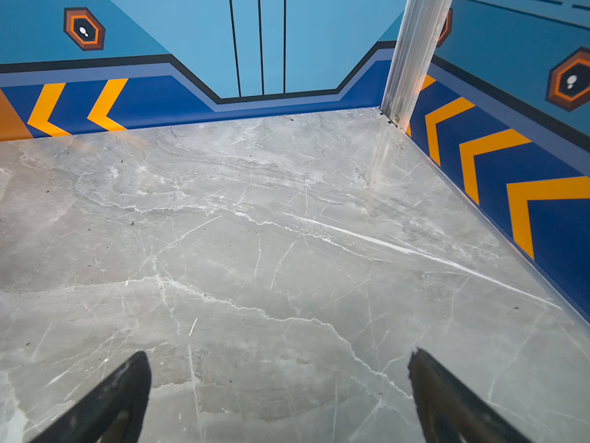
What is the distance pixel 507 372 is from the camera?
0.179 meters

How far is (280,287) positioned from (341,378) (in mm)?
72

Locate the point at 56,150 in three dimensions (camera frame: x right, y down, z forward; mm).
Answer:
(-315, -87, 323)

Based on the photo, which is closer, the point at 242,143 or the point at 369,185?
the point at 369,185

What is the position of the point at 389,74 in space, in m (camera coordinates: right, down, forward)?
(0.154, -0.227, 0.435)

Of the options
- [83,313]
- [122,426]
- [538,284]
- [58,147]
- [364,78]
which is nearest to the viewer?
[122,426]

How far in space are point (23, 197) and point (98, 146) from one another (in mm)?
101

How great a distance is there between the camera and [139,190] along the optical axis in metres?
0.278

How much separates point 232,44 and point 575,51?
1.199ft

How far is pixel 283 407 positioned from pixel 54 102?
1.544ft

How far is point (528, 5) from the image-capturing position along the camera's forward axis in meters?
0.266

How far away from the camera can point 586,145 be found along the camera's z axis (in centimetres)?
24.0

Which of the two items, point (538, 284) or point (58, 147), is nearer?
point (538, 284)

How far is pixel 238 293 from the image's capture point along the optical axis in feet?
0.673

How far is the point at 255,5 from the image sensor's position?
33.5cm

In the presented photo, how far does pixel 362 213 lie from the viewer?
267mm

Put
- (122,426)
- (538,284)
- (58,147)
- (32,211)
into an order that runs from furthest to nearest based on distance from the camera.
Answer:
(58,147)
(32,211)
(538,284)
(122,426)

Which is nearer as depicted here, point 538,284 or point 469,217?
point 538,284

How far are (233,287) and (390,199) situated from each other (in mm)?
182

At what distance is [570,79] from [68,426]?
38.6cm

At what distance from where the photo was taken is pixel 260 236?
0.243 meters

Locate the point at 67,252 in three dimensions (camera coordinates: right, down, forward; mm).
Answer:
(-203, 26, 222)

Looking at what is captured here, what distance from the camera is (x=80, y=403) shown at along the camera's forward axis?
0.068 metres
